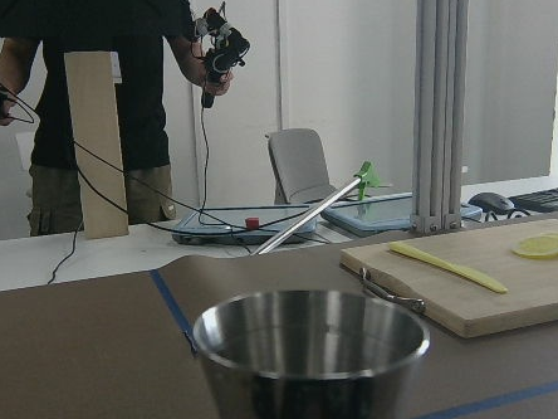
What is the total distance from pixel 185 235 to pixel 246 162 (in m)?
1.567

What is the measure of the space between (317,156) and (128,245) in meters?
1.316

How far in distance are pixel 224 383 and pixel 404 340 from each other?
7.0 centimetres

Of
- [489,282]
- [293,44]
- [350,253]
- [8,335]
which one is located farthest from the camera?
[293,44]

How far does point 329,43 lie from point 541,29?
898 mm

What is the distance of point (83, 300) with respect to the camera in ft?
2.018

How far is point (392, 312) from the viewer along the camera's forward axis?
221 millimetres

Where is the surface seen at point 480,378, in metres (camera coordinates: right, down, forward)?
(0.148, 0.124, 0.434)

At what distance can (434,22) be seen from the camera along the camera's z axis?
0.746m

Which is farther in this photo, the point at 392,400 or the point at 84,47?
the point at 84,47

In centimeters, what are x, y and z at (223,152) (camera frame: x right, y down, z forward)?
(-25.7, -25.9, 267.7)

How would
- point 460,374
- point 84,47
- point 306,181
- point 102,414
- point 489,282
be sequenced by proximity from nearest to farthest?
point 102,414 < point 460,374 < point 489,282 < point 84,47 < point 306,181

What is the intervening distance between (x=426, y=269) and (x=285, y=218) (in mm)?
609

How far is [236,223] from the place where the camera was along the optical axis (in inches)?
48.29

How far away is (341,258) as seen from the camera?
0.699 meters

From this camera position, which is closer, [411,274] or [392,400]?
[392,400]

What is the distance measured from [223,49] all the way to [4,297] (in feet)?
2.767

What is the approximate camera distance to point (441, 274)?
1.972ft

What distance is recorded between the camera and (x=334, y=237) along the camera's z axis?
1.204 meters

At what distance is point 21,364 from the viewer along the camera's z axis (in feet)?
1.556

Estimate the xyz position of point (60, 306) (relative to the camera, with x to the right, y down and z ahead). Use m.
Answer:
(-0.226, 0.100, 0.597)

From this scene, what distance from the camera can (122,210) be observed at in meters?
1.261

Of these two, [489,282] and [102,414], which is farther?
[489,282]
